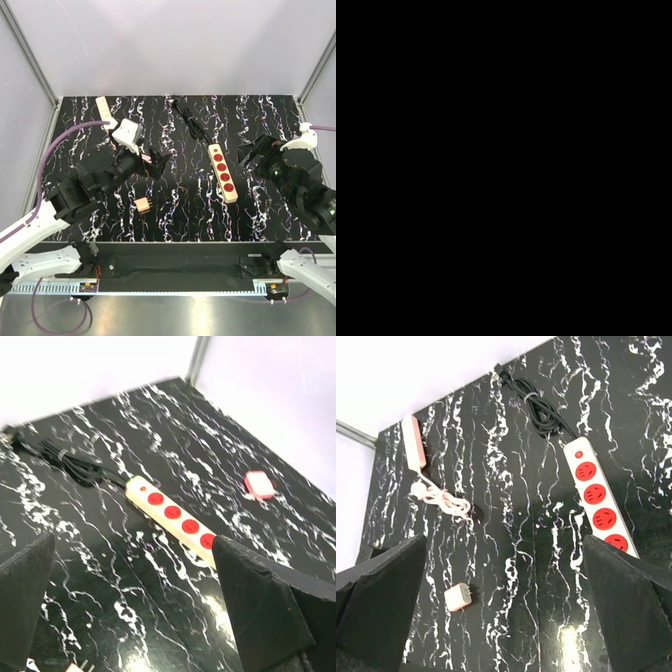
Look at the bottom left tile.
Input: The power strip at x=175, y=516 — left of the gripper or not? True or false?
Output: False
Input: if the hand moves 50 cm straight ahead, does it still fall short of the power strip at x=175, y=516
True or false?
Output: False
